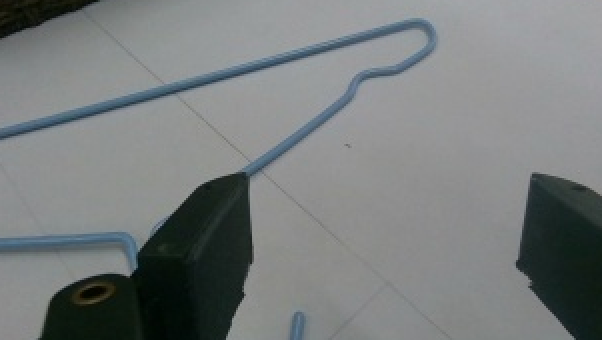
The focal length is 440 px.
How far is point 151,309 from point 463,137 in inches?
7.61

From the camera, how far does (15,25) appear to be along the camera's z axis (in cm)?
30.7

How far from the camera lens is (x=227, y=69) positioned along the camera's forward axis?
10.64 inches

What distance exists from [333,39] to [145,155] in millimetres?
138

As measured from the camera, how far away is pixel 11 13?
30.2cm

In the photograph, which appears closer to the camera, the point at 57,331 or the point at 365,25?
the point at 57,331

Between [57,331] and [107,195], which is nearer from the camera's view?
[57,331]

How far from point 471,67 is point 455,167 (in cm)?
8.3

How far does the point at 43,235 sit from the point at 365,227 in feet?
0.474

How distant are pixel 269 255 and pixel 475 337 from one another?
90 millimetres

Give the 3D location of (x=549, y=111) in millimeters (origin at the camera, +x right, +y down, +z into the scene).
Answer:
(140, -33, 232)

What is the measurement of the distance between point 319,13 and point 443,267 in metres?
0.203

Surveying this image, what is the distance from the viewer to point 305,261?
186 millimetres

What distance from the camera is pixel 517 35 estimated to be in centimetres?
27.7

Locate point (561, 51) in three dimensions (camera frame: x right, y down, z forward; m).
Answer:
(0.167, -0.077, 0.264)

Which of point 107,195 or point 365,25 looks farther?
point 365,25

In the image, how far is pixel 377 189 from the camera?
0.679 ft

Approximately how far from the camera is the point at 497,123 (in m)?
0.229

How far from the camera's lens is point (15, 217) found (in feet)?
0.702

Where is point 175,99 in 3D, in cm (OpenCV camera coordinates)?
(-7.1, -4.1, 25.9)

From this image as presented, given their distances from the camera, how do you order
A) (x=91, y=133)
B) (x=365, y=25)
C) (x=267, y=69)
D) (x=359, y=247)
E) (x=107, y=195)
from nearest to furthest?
(x=359, y=247)
(x=107, y=195)
(x=91, y=133)
(x=267, y=69)
(x=365, y=25)

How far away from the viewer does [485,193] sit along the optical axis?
0.659 ft

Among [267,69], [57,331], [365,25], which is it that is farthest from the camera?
[365,25]
